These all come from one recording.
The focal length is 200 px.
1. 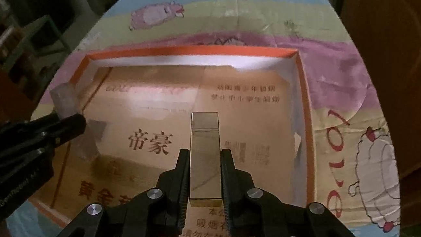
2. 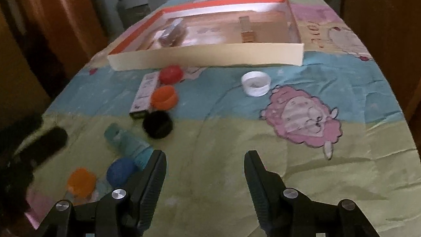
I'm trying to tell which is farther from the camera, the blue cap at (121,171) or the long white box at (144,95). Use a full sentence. Between the blue cap at (121,171) and the long white box at (144,95), the greater distance from the camera belongs to the long white box.
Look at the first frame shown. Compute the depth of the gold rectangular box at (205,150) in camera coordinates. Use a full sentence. The gold rectangular box at (205,150) is at a depth of 0.112 m.
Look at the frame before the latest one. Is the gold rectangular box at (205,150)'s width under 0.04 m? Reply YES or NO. YES
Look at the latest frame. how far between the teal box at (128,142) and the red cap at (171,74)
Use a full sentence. The real-world distance between the teal box at (128,142) and the red cap at (171,74) is approximately 0.109 m.
